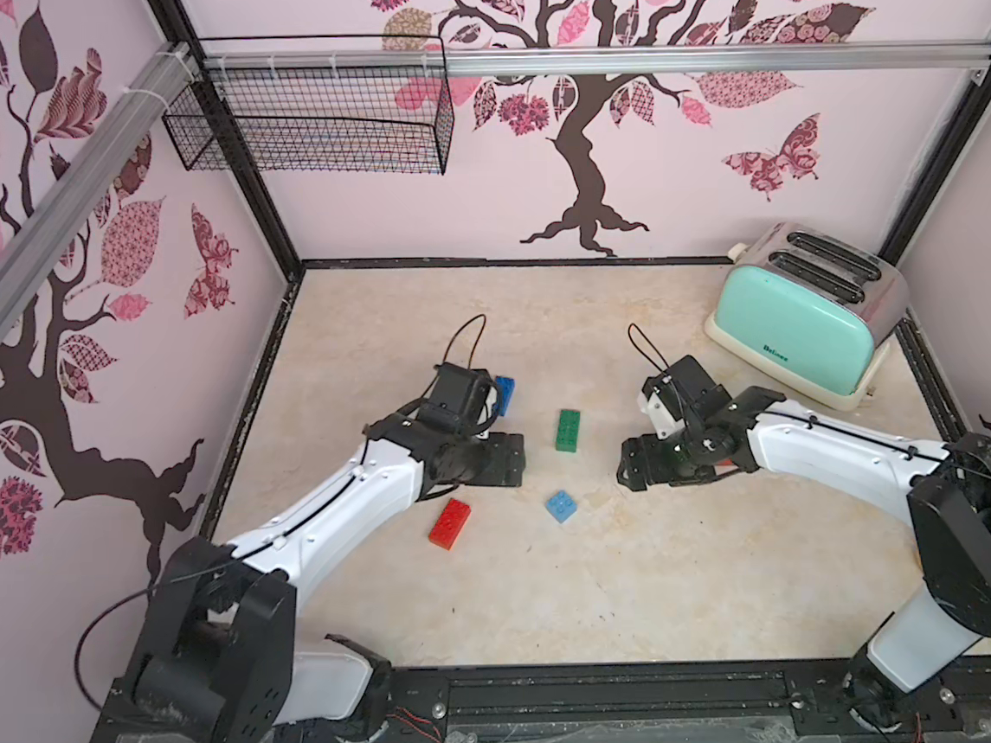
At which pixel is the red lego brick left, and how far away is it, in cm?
(446, 530), 88.0 cm
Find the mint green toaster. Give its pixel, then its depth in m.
(820, 314), 0.925 m
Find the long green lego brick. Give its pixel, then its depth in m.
(569, 425), 0.991 m
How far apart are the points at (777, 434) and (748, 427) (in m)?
0.033
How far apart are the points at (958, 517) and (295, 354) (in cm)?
99.1
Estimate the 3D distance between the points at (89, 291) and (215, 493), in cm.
38.6
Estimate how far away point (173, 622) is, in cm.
42.4
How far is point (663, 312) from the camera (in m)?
1.164
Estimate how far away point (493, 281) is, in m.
1.217
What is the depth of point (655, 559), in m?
0.875
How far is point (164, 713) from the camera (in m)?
0.421
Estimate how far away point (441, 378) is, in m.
0.697
